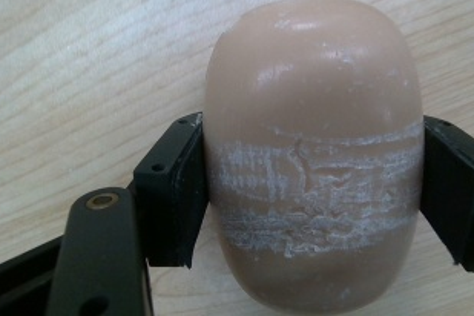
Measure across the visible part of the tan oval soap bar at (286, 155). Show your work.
True span: about 5.1 cm
Opposite edges: (206, 155), (422, 155)
Span in pixels = 422 - 206 = 216 px
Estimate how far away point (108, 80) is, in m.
0.114
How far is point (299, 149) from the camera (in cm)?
7.0
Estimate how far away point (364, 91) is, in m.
0.069
